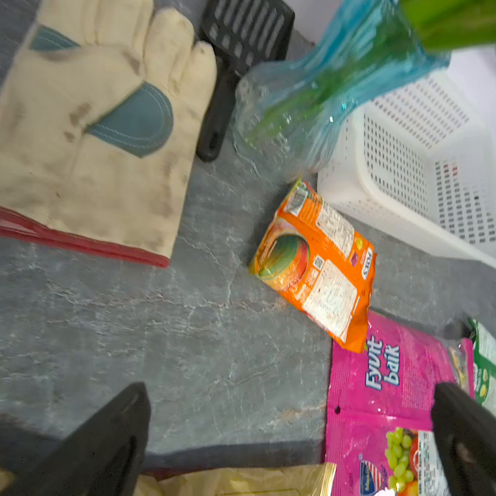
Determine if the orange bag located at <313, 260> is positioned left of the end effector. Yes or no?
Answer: No
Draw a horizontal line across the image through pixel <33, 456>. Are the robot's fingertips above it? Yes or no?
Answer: Yes
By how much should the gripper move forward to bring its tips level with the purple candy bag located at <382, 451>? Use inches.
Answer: About 4.7 inches
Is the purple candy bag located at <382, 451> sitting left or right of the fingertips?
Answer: Right
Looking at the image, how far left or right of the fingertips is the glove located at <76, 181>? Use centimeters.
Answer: 15.5 centimeters left
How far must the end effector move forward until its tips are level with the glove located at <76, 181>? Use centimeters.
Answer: About 14.6 centimeters
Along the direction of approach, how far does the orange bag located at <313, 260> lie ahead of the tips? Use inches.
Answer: About 8.0 inches
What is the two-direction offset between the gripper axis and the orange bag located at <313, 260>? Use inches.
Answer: 1.2 inches right, 3.1 inches down
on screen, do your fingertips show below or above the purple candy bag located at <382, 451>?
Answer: Above
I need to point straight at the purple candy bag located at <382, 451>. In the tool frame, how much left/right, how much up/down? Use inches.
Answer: 4.2 inches right, 10.0 inches down
